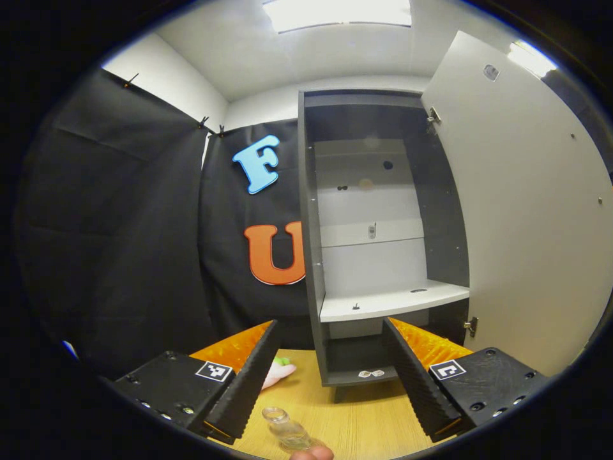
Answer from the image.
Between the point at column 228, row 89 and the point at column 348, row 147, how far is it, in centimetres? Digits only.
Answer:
172.1
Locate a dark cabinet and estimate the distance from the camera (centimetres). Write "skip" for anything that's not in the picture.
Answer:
column 311, row 255, 36.5 cm
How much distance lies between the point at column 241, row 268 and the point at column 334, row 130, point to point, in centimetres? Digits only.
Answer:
71.0
